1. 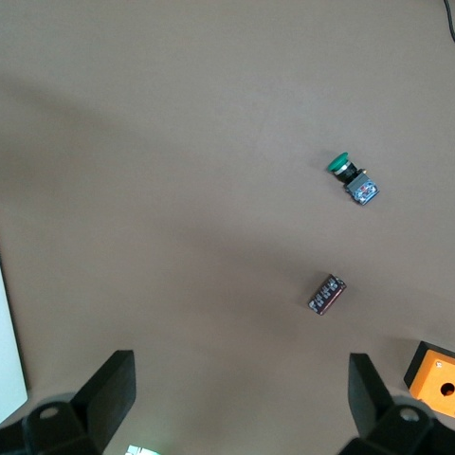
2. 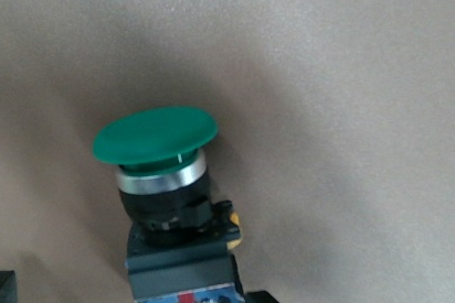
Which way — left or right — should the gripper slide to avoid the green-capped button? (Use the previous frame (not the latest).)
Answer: left
